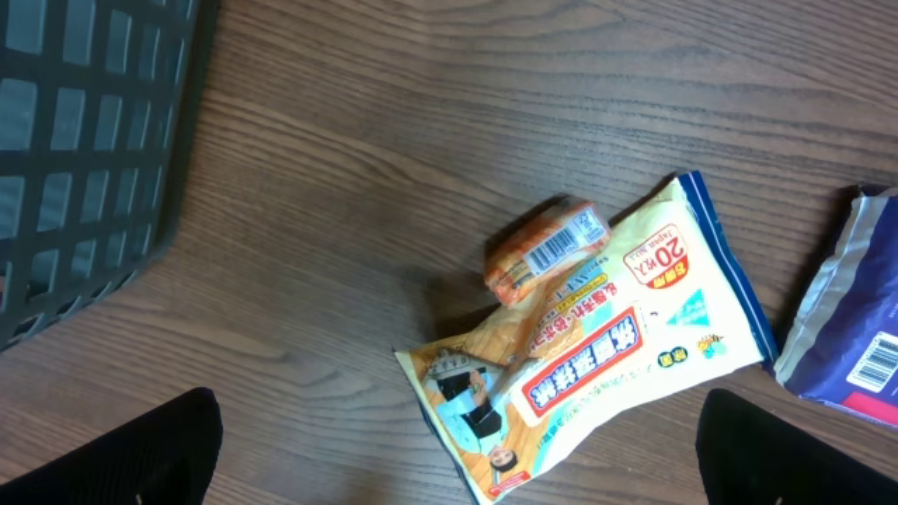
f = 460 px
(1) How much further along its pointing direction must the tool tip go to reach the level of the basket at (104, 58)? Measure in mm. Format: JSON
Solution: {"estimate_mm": 142}
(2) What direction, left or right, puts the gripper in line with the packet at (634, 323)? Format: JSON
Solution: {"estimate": "right"}
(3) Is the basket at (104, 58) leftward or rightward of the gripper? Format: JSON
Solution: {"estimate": "left"}
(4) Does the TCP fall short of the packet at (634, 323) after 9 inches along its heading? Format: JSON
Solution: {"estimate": false}
